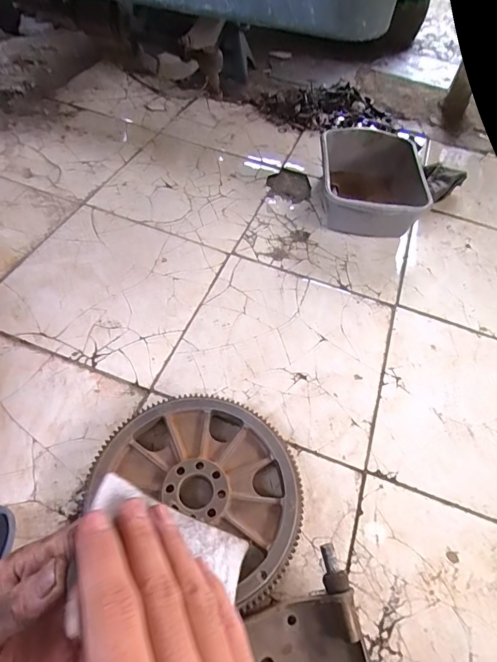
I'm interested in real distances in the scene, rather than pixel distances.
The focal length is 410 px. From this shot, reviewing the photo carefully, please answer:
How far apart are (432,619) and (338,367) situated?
1.375 ft

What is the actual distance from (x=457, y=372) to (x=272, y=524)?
0.497 m

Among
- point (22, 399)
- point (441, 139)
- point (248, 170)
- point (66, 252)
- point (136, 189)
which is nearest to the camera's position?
point (22, 399)

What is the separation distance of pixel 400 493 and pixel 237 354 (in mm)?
377

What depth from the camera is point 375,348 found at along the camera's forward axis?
2.775 ft

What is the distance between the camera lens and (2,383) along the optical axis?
71.5cm

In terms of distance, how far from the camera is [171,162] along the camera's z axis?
3.852 feet

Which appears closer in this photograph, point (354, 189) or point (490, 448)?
point (490, 448)

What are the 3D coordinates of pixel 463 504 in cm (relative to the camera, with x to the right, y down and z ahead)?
(35.7, 28.7, 67.4)

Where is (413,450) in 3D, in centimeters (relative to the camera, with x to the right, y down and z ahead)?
(29.2, 21.1, 72.1)

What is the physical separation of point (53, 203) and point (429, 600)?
44.06 inches

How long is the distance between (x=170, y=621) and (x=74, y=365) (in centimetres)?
67.3

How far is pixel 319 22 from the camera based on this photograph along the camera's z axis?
49.3 cm

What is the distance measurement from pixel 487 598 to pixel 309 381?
1.384 ft

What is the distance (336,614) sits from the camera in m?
0.536

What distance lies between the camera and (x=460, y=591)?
602mm

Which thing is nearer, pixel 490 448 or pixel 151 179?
pixel 490 448

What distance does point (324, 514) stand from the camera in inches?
25.51

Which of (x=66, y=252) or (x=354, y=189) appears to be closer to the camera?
(x=66, y=252)

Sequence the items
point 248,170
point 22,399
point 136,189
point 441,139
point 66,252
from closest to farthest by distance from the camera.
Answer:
point 22,399, point 66,252, point 136,189, point 248,170, point 441,139

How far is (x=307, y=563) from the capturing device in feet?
1.988

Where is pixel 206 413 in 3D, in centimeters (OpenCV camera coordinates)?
(-7.1, 13.9, 68.3)

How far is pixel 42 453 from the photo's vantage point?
0.659 meters
